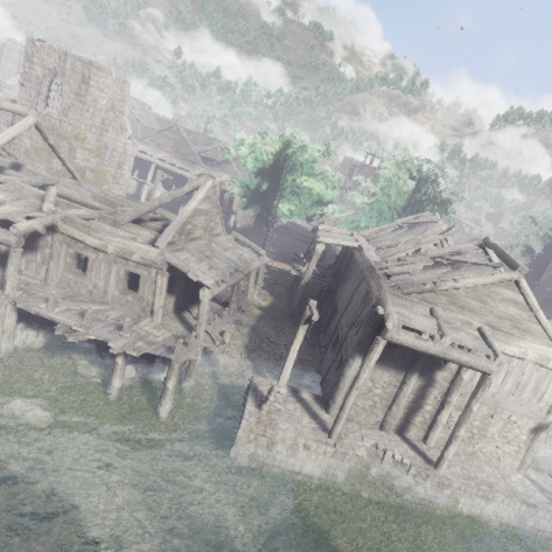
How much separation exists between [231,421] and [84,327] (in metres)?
6.79

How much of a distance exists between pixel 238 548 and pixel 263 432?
14.4 ft

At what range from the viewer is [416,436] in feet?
60.8

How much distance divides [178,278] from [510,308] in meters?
14.8

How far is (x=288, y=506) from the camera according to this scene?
13947 millimetres

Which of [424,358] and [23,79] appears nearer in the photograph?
[424,358]

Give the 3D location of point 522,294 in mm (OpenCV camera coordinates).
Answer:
(9996, 765, 16902)

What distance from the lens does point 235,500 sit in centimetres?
1364

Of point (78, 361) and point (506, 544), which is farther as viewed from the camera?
point (78, 361)

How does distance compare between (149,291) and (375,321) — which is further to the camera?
(149,291)

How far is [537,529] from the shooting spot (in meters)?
16.0

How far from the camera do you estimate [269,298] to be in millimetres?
29092

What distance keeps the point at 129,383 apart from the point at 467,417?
13.9 metres

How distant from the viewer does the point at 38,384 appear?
17.0 metres

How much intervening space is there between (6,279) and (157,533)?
11594 mm

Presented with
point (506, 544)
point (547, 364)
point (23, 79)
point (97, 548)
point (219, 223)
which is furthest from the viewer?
point (23, 79)

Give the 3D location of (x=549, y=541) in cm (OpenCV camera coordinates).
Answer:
(1114, 1077, 1549)

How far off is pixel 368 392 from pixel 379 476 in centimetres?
348

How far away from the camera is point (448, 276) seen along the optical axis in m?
17.1

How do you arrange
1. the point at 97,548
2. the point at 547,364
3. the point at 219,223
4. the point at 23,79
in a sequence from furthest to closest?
the point at 23,79, the point at 219,223, the point at 547,364, the point at 97,548

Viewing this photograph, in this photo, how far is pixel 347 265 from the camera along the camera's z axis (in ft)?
87.4

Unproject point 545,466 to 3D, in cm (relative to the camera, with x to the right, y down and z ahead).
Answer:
(1427, 1003, 2070)

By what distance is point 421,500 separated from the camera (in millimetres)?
15914
